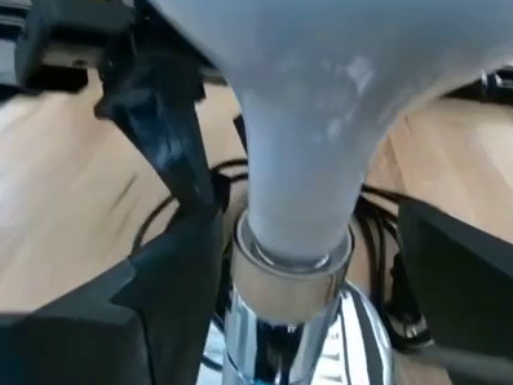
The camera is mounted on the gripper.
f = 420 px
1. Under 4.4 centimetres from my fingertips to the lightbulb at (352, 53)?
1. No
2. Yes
1. No
